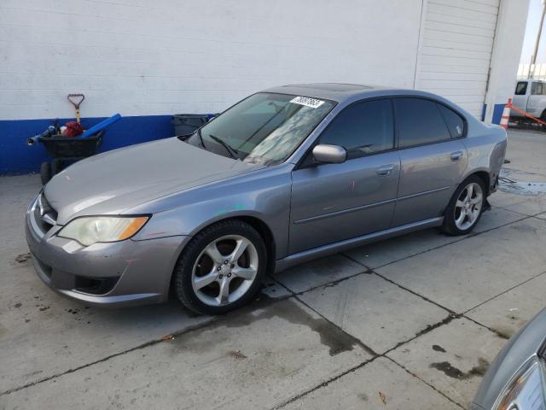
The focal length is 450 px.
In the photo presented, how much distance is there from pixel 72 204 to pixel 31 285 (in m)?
0.99

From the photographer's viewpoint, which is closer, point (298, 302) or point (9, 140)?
point (298, 302)

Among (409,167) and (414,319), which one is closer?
(414,319)

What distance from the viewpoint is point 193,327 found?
3.05 m

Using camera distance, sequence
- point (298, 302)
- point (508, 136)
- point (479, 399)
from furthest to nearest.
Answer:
point (508, 136), point (298, 302), point (479, 399)

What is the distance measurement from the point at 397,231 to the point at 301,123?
1399 millimetres

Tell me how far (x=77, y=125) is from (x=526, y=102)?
616 inches

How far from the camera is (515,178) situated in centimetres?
760

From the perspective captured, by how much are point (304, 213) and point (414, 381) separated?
1369 mm

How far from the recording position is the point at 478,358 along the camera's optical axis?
9.29 ft

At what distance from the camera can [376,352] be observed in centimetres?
286

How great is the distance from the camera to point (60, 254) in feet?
9.05

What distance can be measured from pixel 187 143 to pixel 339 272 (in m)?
1.79

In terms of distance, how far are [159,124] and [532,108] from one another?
553 inches

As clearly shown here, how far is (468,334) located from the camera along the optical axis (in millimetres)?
3082

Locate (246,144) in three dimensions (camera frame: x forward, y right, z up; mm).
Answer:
(3637, -210, 486)

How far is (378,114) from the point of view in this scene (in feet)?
12.8

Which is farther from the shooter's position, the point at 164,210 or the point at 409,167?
the point at 409,167

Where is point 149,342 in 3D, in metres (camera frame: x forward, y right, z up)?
(2.89, -0.79, -0.88)

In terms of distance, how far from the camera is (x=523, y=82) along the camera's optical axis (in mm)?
16422

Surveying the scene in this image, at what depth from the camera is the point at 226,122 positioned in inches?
163

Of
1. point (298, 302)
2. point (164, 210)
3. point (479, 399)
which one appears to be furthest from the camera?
point (298, 302)

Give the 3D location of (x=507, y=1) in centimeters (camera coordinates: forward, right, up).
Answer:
(1269, 661, 574)
